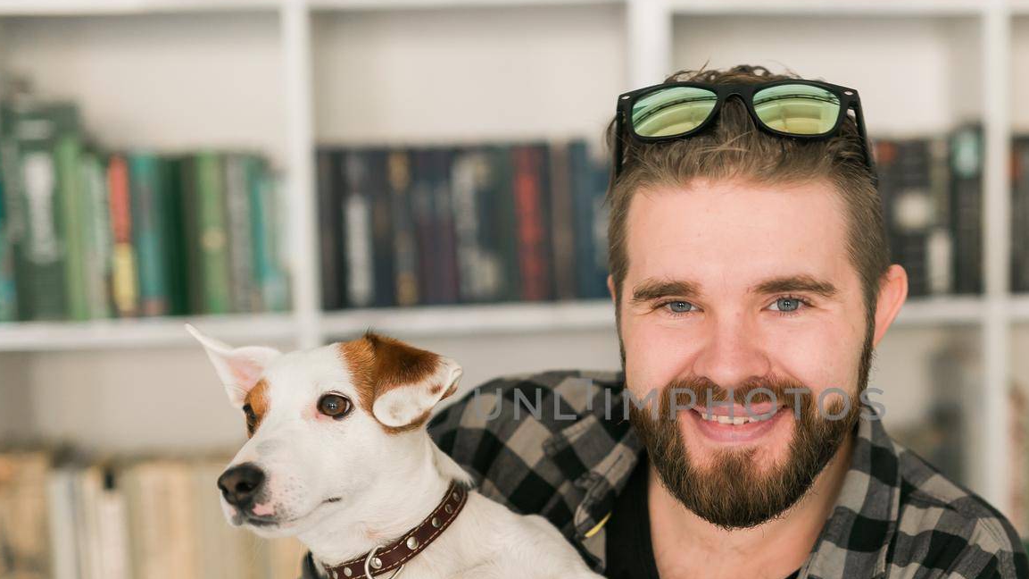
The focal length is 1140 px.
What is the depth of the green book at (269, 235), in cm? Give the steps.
Endpoints: (260, 157), (275, 312)
Real span ≈ 28.2 cm
Span in the image = sqrt((275 - 260)^2 + (312 - 157)^2) = 156 px
Distance = focal length * real span / span in the image = 1140 * 28.2 / 156 = 206.1 cm
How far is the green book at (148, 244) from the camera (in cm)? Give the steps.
Endpoints: (147, 153), (152, 316)
Real span ≈ 28.8 cm
Span in the image = sqrt((152 - 147)^2 + (316 - 153)^2) = 163 px
Distance = focal length * real span / span in the image = 1140 * 28.8 / 163 = 201.4 cm
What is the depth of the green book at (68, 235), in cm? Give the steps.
Endpoints: (67, 133), (73, 319)
Real span ≈ 32.5 cm
Span in the image = sqrt((73 - 67)^2 + (319 - 133)^2) = 186 px
Distance = focal length * real span / span in the image = 1140 * 32.5 / 186 = 199.2 cm
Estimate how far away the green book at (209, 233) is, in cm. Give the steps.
Endpoints: (202, 151), (211, 314)
Real span ≈ 29.2 cm
Span in the image = sqrt((211 - 202)^2 + (314 - 151)^2) = 163 px
Distance = focal length * real span / span in the image = 1140 * 29.2 / 163 = 204.2 cm
